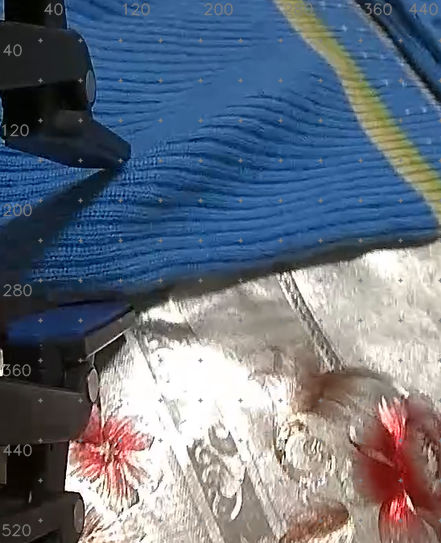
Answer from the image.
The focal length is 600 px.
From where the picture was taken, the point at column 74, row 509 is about 9 centimetres away.
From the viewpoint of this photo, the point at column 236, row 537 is 14 centimetres away.
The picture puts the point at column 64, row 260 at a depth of 14 centimetres.
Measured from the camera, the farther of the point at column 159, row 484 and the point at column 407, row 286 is the point at column 407, row 286.
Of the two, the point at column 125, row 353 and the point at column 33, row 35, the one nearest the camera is the point at column 33, row 35.
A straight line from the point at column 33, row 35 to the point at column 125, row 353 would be 10 centimetres long.
